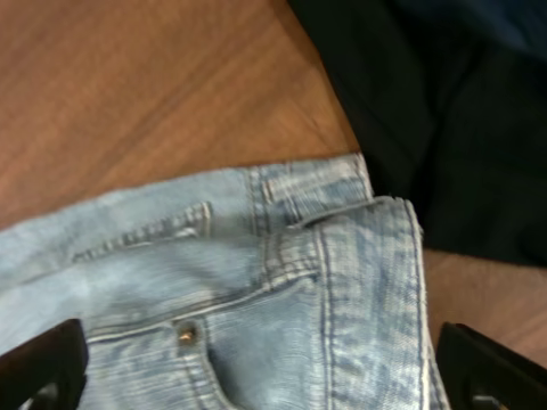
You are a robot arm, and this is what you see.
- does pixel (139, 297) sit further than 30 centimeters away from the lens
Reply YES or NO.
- NO
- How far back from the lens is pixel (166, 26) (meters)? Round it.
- It's roughly 0.25 meters from the lens.
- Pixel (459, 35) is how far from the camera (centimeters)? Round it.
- Maybe 18 centimeters.
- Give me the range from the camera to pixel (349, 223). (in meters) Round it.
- Depth: 0.15 meters.
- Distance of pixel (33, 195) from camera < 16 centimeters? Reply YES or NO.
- NO
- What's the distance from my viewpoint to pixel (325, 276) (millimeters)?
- Looks like 141 millimeters.
